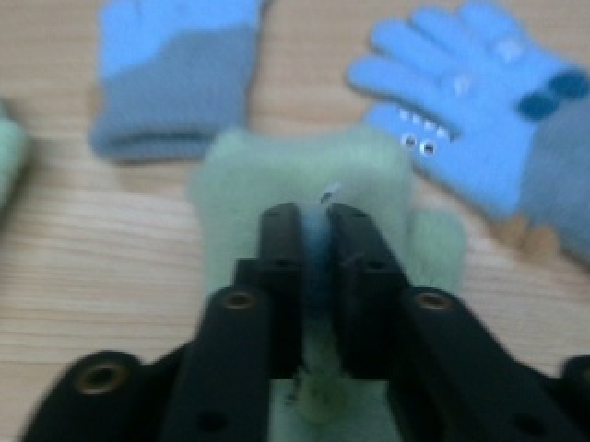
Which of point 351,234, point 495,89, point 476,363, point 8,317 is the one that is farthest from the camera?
point 495,89

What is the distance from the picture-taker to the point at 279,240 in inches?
3.06

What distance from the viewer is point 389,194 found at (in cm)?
9.0

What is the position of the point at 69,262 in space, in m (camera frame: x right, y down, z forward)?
(-0.081, 0.015, 0.139)

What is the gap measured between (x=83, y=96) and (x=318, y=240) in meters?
0.146

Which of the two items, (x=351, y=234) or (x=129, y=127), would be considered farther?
(x=129, y=127)

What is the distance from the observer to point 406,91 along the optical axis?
0.157 m

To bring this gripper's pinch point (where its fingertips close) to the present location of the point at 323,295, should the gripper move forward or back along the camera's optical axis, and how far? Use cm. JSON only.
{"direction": "back", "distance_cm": 3.0}

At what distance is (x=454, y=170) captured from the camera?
14.0cm

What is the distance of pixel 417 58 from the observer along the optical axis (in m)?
0.165

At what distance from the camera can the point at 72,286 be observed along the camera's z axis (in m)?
0.135

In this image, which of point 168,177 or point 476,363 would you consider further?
point 168,177

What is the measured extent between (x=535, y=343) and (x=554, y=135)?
69 mm

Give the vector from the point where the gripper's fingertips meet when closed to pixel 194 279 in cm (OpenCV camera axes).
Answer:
(-3.7, 1.3, 2.2)

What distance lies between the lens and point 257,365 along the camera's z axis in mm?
52

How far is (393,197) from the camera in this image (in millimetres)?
91

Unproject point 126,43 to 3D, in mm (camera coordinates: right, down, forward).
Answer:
(-77, -81, 177)

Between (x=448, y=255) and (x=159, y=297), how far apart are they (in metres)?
0.091

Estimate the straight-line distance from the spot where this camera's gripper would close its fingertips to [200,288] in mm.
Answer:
43

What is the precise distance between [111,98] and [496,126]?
146mm

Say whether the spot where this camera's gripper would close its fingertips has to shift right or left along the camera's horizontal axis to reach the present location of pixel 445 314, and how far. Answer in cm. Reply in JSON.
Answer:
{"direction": "right", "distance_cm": 2.2}

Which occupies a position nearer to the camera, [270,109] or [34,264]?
[34,264]

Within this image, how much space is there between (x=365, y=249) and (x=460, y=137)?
0.298ft

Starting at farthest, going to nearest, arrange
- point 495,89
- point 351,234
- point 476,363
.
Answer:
point 495,89 > point 351,234 > point 476,363

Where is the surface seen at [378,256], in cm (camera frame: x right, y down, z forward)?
(1.5, 0.6, 7.3)

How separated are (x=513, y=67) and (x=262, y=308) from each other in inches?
5.80

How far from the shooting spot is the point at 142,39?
17.5 centimetres
